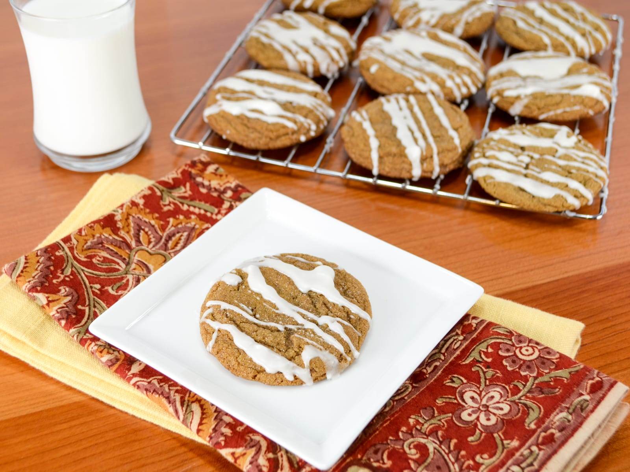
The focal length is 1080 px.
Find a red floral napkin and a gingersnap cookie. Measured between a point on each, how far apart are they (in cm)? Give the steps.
Red floral napkin: pixel (414, 426), depth ≈ 50.3 cm
Gingersnap cookie: pixel (286, 319), depth ≈ 52.6 cm
Gap in the image plane ≈ 7.7 cm
Depth gap = 52.6 - 50.3 = 2.3 cm
Distance = √(gap in the image plane² + depth gap²) = √(7.7² + 2.3²) = 8.0 cm
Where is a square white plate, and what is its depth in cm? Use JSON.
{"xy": [291, 409], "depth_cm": 50.3}
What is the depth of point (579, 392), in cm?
51.0
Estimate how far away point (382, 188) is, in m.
0.692
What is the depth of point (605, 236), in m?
0.653
